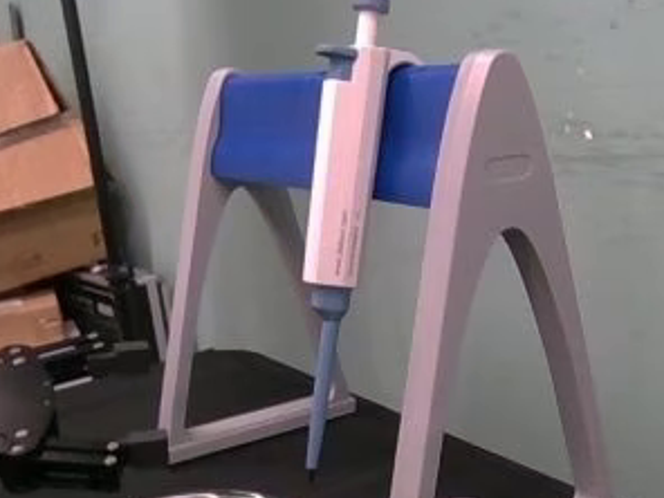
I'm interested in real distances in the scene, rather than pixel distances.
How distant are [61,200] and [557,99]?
1.251m

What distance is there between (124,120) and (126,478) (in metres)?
1.302

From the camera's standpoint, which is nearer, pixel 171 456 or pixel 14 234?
pixel 171 456

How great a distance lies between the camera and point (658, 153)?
769mm

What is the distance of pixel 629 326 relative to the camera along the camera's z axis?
0.825 metres

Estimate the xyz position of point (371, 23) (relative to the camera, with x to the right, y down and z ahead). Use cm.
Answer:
(2.1, -11.0, 45.4)

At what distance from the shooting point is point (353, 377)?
1.256 m

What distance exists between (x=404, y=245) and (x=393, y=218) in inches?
1.43

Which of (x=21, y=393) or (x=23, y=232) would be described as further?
(x=23, y=232)

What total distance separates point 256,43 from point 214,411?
0.728 meters

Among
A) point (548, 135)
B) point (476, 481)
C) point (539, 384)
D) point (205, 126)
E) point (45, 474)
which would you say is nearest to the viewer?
point (45, 474)

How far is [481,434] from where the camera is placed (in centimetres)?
103.3

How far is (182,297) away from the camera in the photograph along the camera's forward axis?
0.641m

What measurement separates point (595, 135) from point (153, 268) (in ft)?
4.004

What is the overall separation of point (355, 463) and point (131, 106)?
1304 millimetres

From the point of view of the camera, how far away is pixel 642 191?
0.789 m

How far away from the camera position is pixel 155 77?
5.439ft

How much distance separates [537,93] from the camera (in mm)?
880

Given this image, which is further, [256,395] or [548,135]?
[548,135]

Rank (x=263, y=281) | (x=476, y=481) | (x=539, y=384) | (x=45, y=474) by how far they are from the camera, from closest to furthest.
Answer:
(x=45, y=474) < (x=476, y=481) < (x=539, y=384) < (x=263, y=281)

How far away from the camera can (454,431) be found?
1072 mm

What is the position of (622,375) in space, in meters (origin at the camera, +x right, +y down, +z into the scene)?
(0.287, 0.124, 0.843)

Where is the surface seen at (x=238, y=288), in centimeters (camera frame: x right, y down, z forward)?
(-16.7, 7.5, 164.3)
